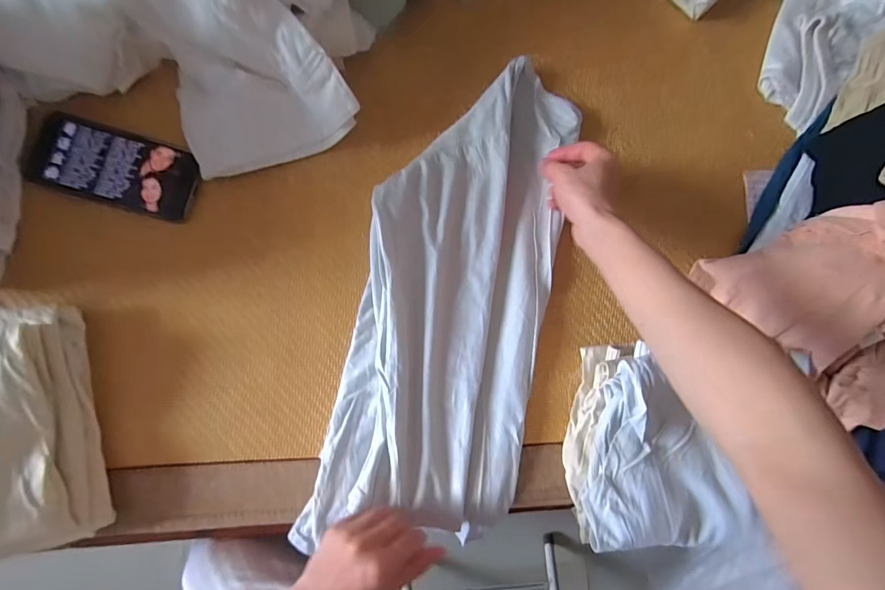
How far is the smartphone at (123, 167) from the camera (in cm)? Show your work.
Edge pixels: (31, 142), (197, 192)
True size across the view ≈ 16.6 cm
Size in the image = √((197 − 31)² + (192 − 142)²) = 173 px
Focal length ≈ 430 px
Depth = focal length × true size / size in the image = 430 × 16.6 / 173 = 41.3 cm
